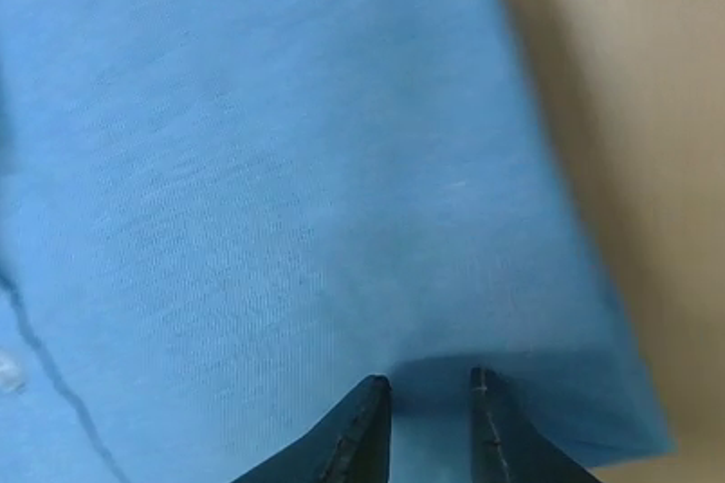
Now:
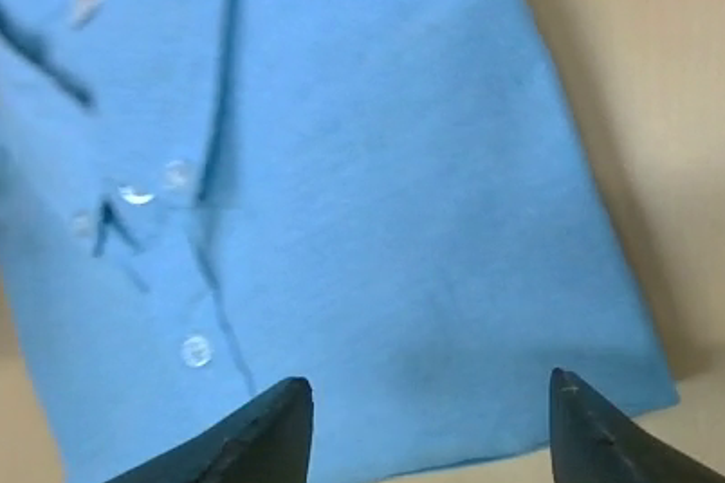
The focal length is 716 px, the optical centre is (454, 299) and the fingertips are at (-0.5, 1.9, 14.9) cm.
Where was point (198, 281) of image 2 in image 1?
out of view
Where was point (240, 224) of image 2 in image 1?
[28, 198]
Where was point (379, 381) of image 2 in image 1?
[264, 413]
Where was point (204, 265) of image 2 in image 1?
out of view
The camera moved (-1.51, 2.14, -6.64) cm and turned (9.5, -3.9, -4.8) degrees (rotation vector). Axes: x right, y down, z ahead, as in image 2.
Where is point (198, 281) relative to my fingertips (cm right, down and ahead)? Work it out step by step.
Same point in image 1: out of view, so can't triangulate
Depth by eye ≈ 24.0 cm
Right of the camera = (x - centre x) · depth / focal length = (198 - 454) · 24.0 / 716 = -8.6 cm
Down from the camera = (y - centre y) · depth / focal length = (281 - 299) · 24.0 / 716 = -0.6 cm
From the fingertips = (right, down, depth) - fingertips = (-8.6, -0.6, 24.0) - (-0.5, 1.9, 14.9) = (-8.1, -2.5, 9.1) cm
Between the fingers? no
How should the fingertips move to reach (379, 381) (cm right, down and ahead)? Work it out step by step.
Same point in image 1: (264, 413)
Lens distortion: small
With the camera's turn undone = (264, 413) rotated by (-9.5, 3.9, 4.8) degrees = (295, 521)
Disparity in y = 521 - 381 = 140 px
Pixels from centre = 521 - 299 = 222 px
Depth = (focal length · move down - pixels from centre · move ahead) / disparity = (716 · 2.14 - 222 · (-6.64)) / 140 = (1532.24 - (-1474.08)) / 140 = 3006.32 / 140 = 21.5 cm
Right of the camera = (x - centre x) · depth / focal length = (379 - 454) · 21.5 / 716 = -2.3 cm
Down from the camera = (y - centre y) · depth / focal length = (381 - 299) · 21.5 / 716 = 2.5 cm
From the fingertips = (right, down, depth) - fingertips = (-2.3, 2.5, 21.5) - (-0.5, 1.9, 14.9) = (-1.8, 0.6, 6.6) cm
Between the fingers? no
